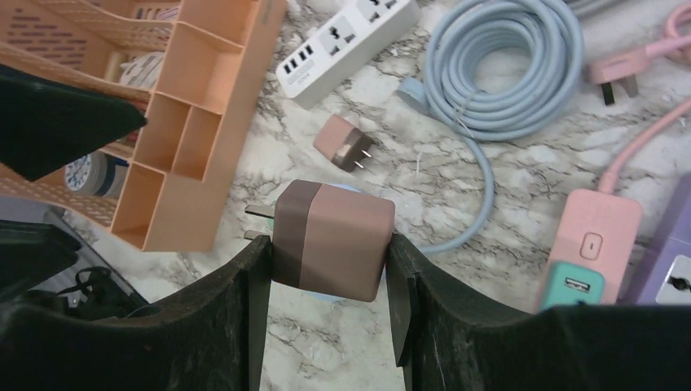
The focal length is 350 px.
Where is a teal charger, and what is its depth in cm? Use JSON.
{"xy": [574, 285], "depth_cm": 20.3}
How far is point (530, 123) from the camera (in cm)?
27.0
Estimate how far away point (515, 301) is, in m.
0.279
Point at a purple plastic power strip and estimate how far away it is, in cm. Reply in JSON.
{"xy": [666, 261], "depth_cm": 21.9}
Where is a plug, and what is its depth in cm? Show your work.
Location: (332, 220)
Edges: (302, 289), (327, 185)
Size in pixels = sqrt((327 - 302)^2 + (289 - 185)^2) = 107 px
Physical size ≈ 4.3 cm
Distance from the camera = focal length * physical size / size in pixels = 350 * 4.3 / 107 = 14.1 cm
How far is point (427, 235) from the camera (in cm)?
31.7
